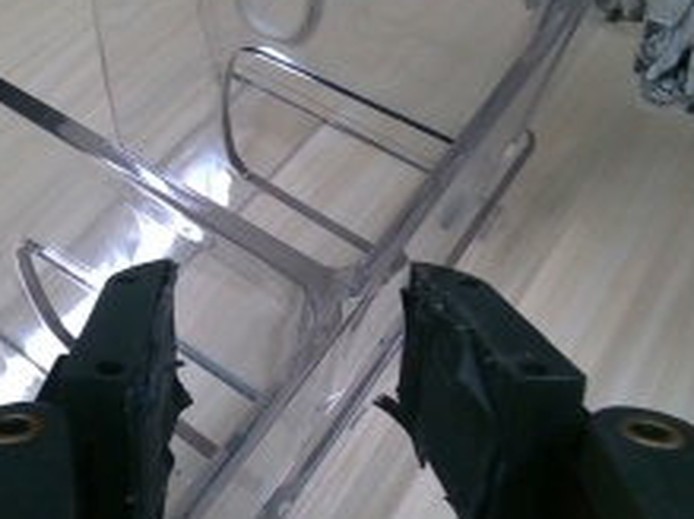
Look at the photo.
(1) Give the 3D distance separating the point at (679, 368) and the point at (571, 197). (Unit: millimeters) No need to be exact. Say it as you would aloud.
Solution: seventy-eight millimetres
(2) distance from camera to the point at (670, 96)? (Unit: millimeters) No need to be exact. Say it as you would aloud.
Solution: one hundred ninety-one millimetres
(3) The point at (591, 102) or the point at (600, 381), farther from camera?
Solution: the point at (591, 102)
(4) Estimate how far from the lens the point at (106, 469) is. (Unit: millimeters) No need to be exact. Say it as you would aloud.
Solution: seventy-one millimetres
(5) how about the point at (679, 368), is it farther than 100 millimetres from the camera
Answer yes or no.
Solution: yes
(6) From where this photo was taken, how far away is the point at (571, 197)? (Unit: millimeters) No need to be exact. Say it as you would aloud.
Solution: two hundred ninety-five millimetres
